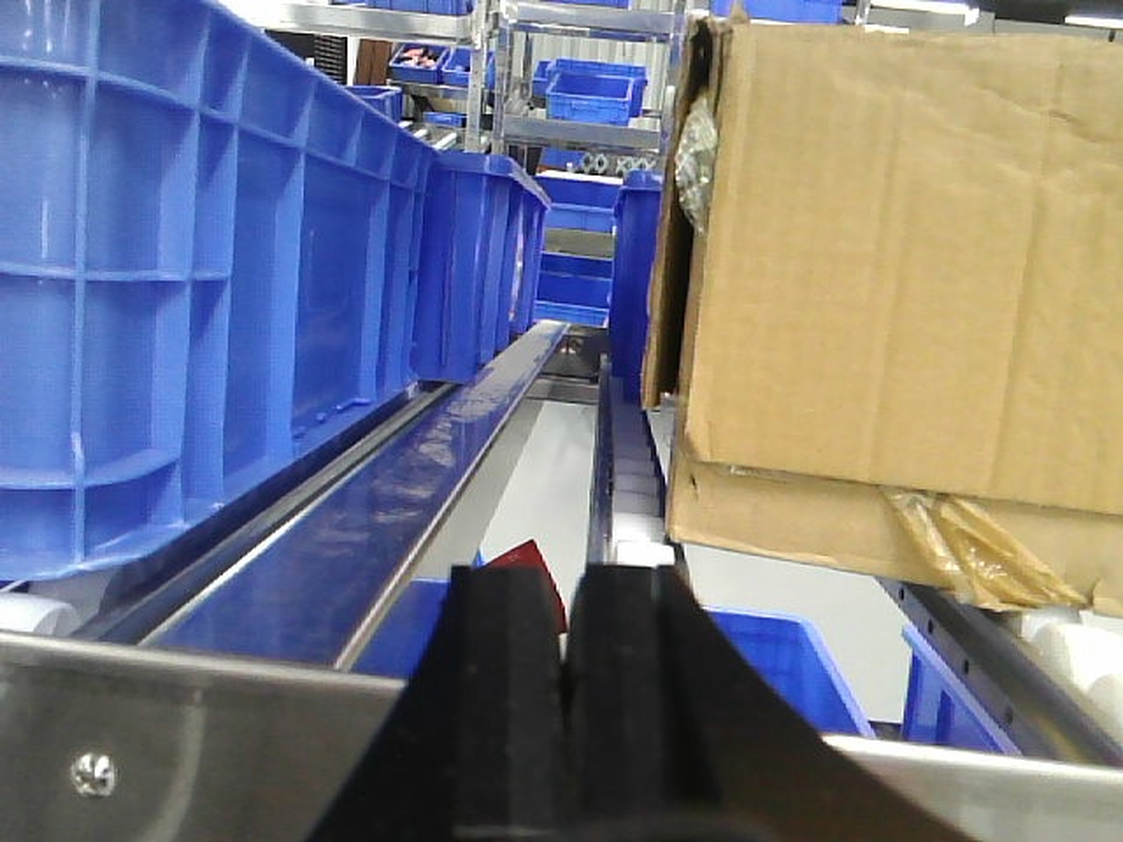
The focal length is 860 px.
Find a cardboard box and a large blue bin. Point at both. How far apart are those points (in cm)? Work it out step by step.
Cardboard box: at (890, 314), depth ≈ 30.7 cm
Large blue bin: at (213, 209), depth ≈ 27.4 cm
Gap in the image plane ≈ 23.0 cm
Depth gap = 30.7 - 27.4 = 3.3 cm
Total distance = √(gap in the image plane² + depth gap²) = √(23.0² + 3.3²) = 23.2 cm
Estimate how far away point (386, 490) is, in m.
0.326
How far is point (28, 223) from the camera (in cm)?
21.5
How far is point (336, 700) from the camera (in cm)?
19.1
